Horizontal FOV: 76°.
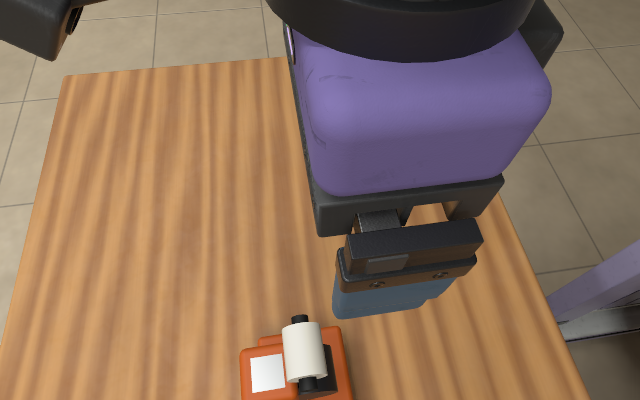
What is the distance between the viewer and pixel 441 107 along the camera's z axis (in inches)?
3.28

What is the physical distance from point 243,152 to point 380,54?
780mm

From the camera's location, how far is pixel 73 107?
897mm

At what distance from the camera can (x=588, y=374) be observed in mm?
1389

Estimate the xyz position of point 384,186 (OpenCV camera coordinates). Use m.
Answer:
(0.016, -0.003, 0.102)

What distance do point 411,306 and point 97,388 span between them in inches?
24.63

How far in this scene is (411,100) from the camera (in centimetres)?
8.2

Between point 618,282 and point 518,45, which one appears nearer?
point 518,45

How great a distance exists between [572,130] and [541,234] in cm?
63.5

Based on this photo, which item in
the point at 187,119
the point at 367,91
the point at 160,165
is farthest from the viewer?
the point at 187,119

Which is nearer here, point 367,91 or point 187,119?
point 367,91

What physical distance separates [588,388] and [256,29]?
2.224m

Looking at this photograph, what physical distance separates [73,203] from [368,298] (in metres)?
0.797

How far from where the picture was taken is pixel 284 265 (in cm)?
71.8

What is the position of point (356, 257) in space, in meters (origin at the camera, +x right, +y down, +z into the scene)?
(0.010, 0.015, 0.110)

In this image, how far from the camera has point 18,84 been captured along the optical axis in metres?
2.027

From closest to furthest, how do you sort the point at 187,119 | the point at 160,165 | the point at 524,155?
the point at 160,165, the point at 187,119, the point at 524,155

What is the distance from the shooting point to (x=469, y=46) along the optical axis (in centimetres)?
8.6

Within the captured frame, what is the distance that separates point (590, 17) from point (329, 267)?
8.558ft

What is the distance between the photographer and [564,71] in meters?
2.164

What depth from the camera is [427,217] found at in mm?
774

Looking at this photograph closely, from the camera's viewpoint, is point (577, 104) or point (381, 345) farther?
point (577, 104)

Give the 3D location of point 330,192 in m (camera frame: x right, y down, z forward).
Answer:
(0.003, -0.002, 0.103)
